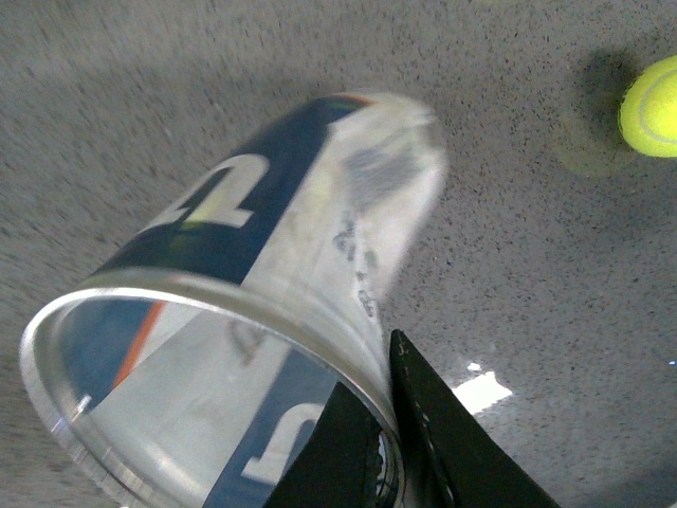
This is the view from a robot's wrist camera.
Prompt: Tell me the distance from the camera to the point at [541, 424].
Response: 302 millimetres, roughly.

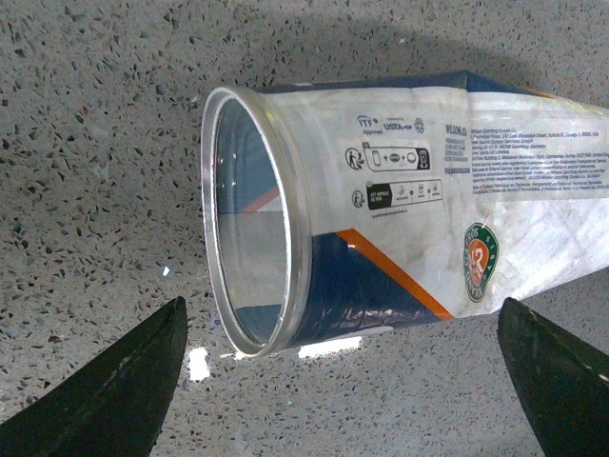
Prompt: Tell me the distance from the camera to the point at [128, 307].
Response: 136 millimetres, roughly.

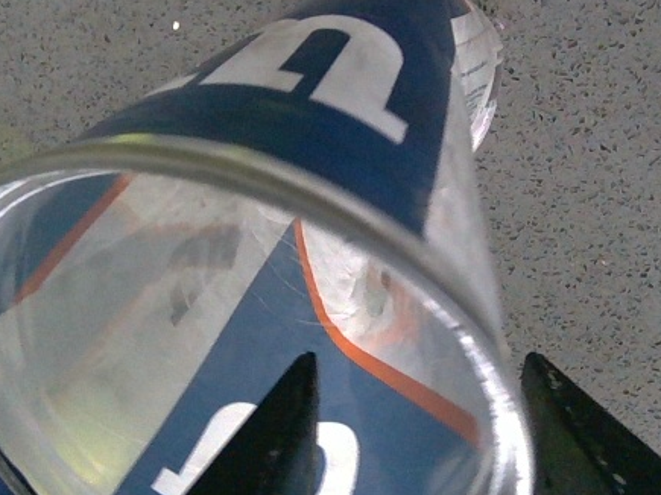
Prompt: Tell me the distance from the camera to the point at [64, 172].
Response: 73 millimetres, roughly.

